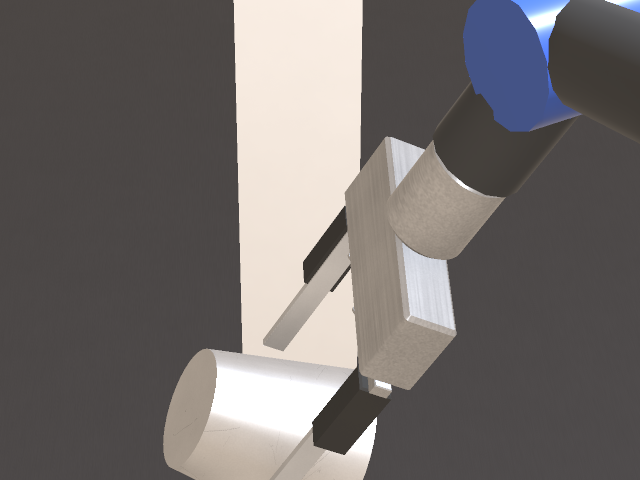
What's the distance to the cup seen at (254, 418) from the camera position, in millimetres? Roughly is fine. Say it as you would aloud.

Nine hundred twelve millimetres

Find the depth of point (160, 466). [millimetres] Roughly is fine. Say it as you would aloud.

Two thousand four hundred sixty-five millimetres

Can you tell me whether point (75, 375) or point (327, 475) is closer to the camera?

Point (327, 475)

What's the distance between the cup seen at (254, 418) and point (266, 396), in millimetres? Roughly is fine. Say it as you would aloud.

Thirteen millimetres

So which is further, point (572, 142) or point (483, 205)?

Point (572, 142)

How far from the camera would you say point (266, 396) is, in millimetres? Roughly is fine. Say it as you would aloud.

Nine hundred seventeen millimetres

